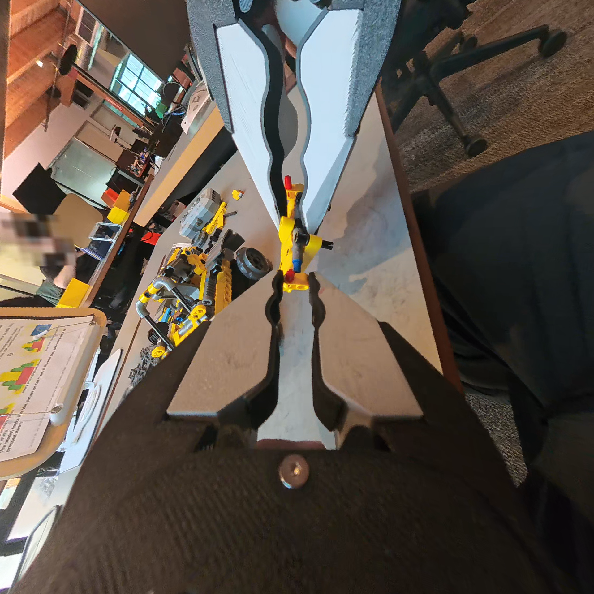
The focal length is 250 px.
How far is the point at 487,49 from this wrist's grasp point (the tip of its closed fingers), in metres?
1.30

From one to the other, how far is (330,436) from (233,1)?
0.712 feet

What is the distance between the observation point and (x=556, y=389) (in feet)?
0.59

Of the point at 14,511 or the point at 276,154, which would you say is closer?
the point at 276,154

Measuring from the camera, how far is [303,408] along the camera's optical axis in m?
0.17

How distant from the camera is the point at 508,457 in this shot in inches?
22.32

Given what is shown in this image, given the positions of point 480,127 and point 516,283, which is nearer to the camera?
point 516,283

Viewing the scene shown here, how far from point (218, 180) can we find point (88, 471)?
0.62 meters

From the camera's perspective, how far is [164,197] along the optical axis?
69.6 centimetres

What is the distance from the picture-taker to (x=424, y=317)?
0.14 meters

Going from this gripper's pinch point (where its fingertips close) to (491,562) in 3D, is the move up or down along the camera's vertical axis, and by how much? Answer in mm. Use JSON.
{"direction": "down", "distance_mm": 57}

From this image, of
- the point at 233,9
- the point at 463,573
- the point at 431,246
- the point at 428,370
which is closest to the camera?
the point at 463,573

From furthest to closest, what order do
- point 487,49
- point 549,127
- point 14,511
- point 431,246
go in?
point 14,511 → point 487,49 → point 549,127 → point 431,246

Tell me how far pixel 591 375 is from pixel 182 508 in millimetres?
239

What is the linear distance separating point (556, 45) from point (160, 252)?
145.7 cm

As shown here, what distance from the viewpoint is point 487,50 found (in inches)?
34.32

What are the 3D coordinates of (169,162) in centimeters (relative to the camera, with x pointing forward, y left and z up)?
(72.2, 37.0, 38.9)

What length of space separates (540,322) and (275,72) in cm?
24.3

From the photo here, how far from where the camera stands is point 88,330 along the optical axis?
50.8cm

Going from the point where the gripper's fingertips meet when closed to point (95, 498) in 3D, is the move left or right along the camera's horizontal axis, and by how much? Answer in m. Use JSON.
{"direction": "left", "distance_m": 0.039}

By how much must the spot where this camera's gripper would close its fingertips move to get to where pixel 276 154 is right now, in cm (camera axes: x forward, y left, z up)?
(-1.1, 1.1, 6.6)

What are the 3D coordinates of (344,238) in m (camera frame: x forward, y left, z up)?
(0.206, -0.039, 0.049)

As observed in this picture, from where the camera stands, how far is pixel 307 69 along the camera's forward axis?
0.358 feet

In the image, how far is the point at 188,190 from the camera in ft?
2.33

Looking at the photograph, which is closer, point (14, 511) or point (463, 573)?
point (463, 573)

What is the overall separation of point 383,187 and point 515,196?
122mm

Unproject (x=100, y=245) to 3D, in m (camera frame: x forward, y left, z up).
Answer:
(1.825, 1.437, 0.379)
